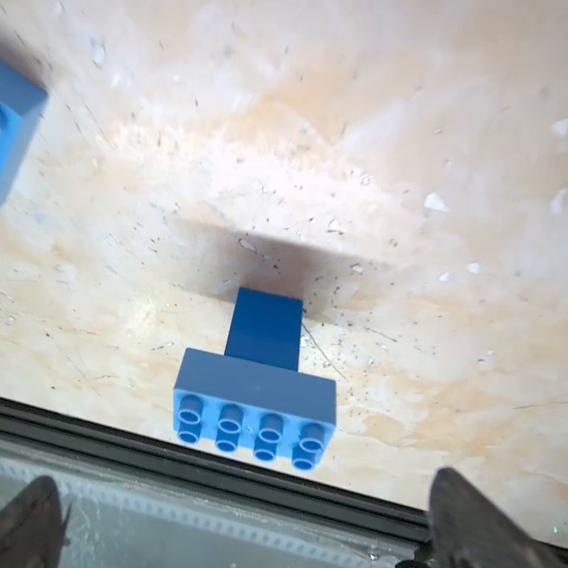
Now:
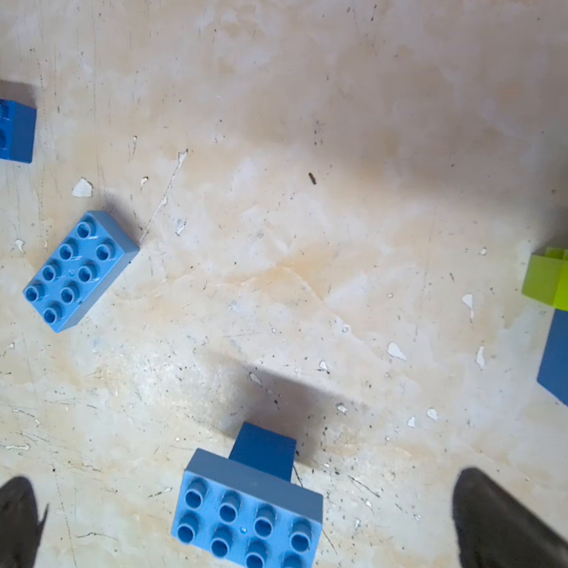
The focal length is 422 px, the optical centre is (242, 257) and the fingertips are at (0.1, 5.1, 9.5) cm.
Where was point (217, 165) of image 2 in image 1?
out of view
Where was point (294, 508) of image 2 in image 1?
[304, 409]
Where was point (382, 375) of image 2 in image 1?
[414, 232]
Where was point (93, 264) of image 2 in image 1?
out of view
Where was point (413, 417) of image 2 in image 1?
[447, 273]
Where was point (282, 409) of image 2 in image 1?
[284, 273]
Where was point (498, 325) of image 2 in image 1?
out of view
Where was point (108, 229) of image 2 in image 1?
out of view
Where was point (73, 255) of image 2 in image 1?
out of view
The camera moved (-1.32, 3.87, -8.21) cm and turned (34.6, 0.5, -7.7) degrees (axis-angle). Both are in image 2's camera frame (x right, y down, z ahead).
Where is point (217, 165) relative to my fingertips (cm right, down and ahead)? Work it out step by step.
Match in image 1: out of view, so can't triangulate
Estimated depth ≈ 23.7 cm
Right of the camera ≈ -1.4 cm
Down from the camera ≈ -4.8 cm
Offset = (right, down, depth) − fingertips = (-1.4, -4.8, 23.7) − (0.1, 5.1, 9.5) = (-1.5, -9.9, 14.2) cm
If I closed now, would that point be between the fingertips? no
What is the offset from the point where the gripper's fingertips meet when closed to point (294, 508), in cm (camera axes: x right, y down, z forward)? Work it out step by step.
Match in image 1: (304, 409)
Lens distortion: small
Corrected for the turn = (304, 409) rotated by (-34.6, -0.5, 7.7) degrees = (279, 860)
Disparity in y = 860 − 508 = 352 px
Pixels from centre = 860 − 257 = 603 px
Depth = (focal length × move down − pixels from centre × move ahead) / disparity = (422 × 3.87 − 603 × (-8.21)) / 352 = (1633.14 − (-4950.63)) / 352 = 6583.77 / 352 = 18.7 cm
Right of the camera ≈ 2.3 cm
Down from the camera ≈ 10.4 cm
Offset = (right, down, depth) − fingertips = (2.3, 10.4, 18.7) − (0.1, 5.1, 9.5) = (2.2, 5.3, 9.2) cm
If I closed now, would that point be between the fingertips? no
